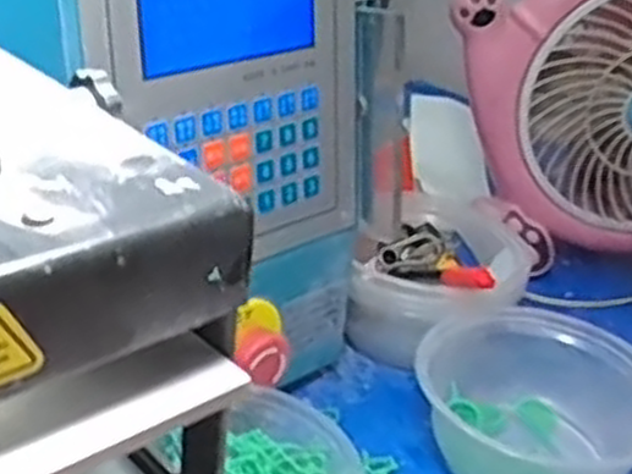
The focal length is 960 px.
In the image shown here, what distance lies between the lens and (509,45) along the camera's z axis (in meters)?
0.683

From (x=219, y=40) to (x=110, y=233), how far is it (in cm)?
26.0

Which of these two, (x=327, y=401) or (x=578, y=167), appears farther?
(x=578, y=167)

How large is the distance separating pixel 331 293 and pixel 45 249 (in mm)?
377

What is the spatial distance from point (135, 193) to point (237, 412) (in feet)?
0.929

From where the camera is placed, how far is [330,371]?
24.35 inches

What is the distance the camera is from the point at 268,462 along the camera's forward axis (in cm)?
43.3

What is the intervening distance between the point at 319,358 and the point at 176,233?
14.57 inches

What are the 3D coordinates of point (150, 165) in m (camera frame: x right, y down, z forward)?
(-0.042, -0.018, 0.243)

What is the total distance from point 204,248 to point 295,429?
0.276 metres

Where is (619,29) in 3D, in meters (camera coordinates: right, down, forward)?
(0.206, -0.141, 0.664)

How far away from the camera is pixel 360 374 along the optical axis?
619 millimetres

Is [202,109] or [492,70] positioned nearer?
[202,109]

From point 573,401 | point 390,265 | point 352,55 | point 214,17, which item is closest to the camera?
point 214,17

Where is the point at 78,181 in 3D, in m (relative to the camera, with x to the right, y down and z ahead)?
(-0.058, -0.014, 0.231)

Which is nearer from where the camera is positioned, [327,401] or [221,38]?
[221,38]

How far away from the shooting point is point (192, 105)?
0.452 m

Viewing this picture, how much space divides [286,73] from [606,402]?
0.882 feet

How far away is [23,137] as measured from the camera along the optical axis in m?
0.251

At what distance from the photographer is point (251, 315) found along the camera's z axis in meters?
0.518

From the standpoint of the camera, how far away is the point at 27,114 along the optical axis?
0.872 ft

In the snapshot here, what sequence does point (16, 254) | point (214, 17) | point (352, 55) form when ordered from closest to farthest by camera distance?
point (16, 254) < point (214, 17) < point (352, 55)

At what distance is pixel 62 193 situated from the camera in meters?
0.225
